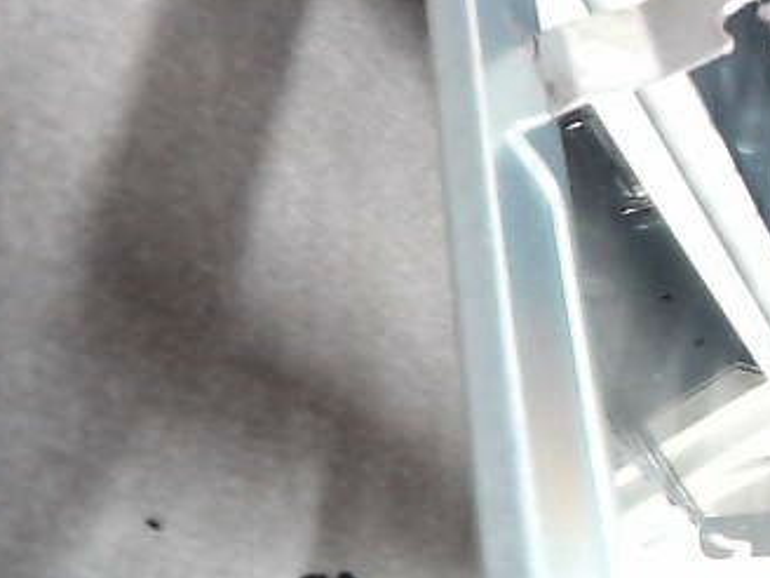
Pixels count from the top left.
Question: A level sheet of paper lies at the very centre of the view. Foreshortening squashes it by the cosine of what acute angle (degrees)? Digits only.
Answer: 55

